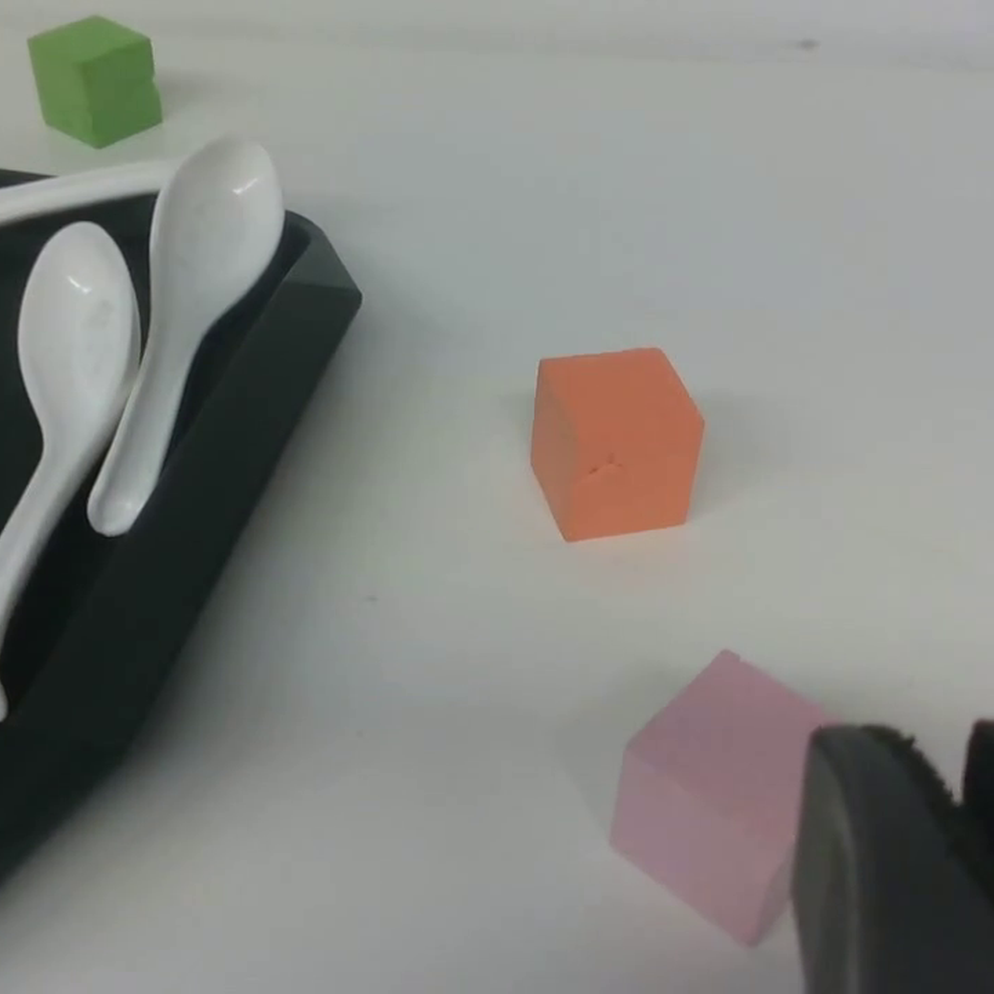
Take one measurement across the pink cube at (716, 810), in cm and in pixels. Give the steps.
Actual size ≈ 4.5 cm
Opposite edges: (668, 888), (791, 689)
Size in pixels = √((791 − 668)² + (888 − 689)²) = 234 px
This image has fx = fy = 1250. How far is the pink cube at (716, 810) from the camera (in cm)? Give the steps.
Distance = focal length × actual size ÷ size in pixels = 1250 × 4.5 ÷ 234 = 24.0 cm
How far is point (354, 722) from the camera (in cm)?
27.6
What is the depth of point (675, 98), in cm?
50.2
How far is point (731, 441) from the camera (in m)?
0.345
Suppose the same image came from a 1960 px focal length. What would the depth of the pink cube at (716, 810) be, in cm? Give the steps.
Distance = focal length × actual size ÷ size in pixels = 1960 × 4.5 ÷ 234 = 37.7 cm
